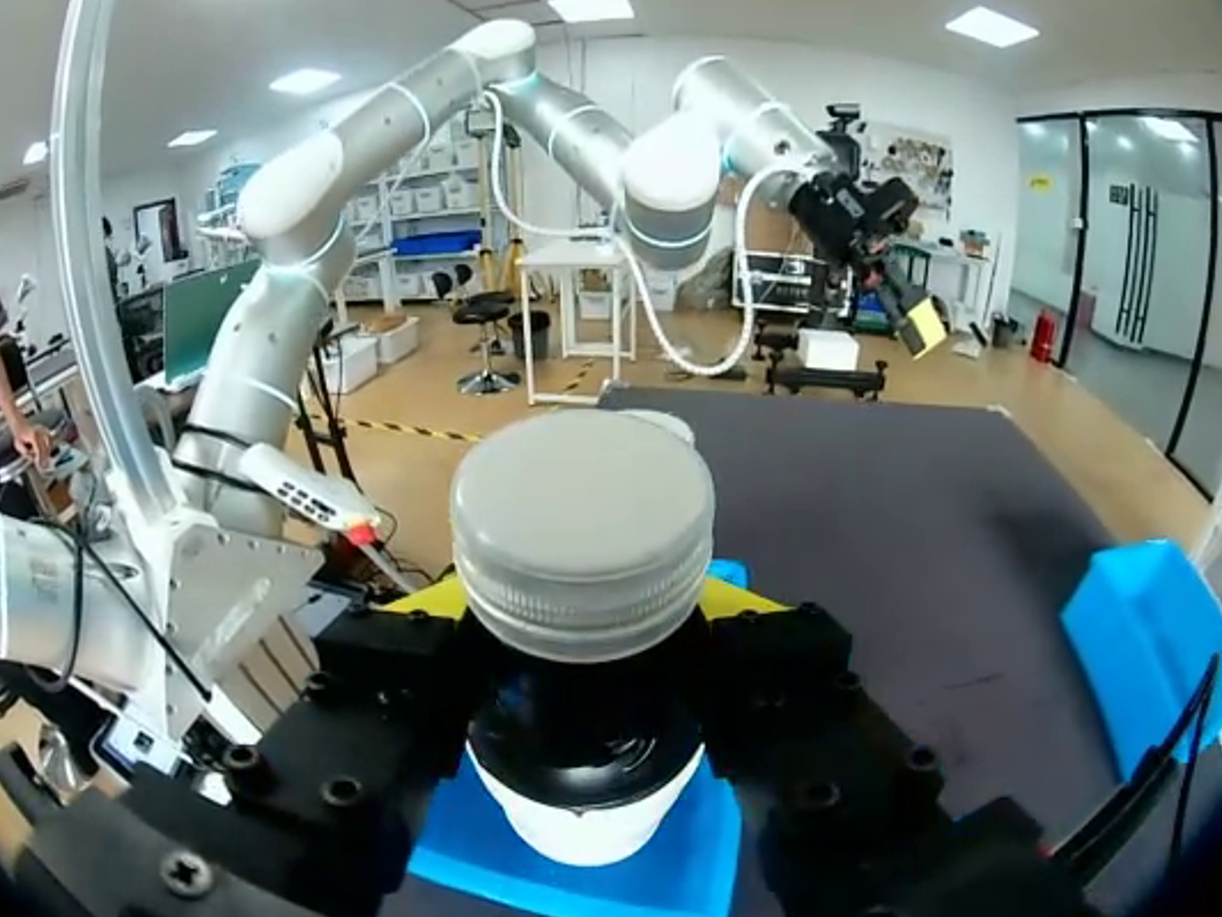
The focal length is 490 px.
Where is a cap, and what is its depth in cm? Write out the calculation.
Position in the image: (582, 506)
Edge pixels: (453, 535), (710, 535)
Apparent size = 710 - 453 = 257 px
Actual size ≈ 4.1 cm
Depth = focal length * actual size / apparent size = 490 * 4.1 / 257 = 7.8 cm
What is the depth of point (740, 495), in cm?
47.8
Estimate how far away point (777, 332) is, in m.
2.978
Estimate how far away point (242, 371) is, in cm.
40.0
